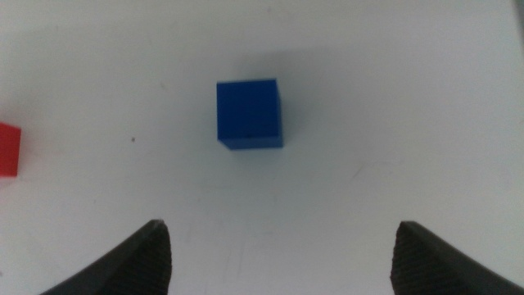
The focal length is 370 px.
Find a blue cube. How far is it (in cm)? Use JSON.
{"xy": [248, 98], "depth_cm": 30.3}
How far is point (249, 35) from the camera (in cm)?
37.0
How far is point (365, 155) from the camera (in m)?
0.331
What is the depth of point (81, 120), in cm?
37.4
